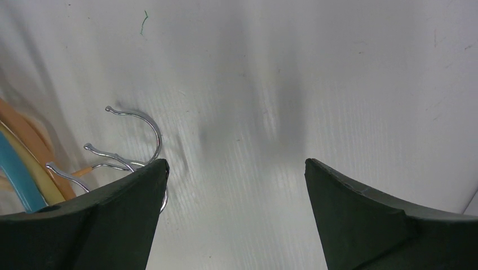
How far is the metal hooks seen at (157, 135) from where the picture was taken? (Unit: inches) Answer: approx. 7.6 in
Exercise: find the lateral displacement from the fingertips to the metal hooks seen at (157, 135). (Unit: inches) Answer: 2.4 in left
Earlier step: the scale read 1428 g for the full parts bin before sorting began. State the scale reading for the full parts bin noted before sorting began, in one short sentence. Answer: The scale read 1428 g.
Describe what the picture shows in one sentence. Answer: Two dark gripper fingers reach over a pale surface, with curved shiny metal pieces and some orange, yellow and blue items at the left.
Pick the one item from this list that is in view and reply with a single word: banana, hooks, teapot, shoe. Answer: Hooks
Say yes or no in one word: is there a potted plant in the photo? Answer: No
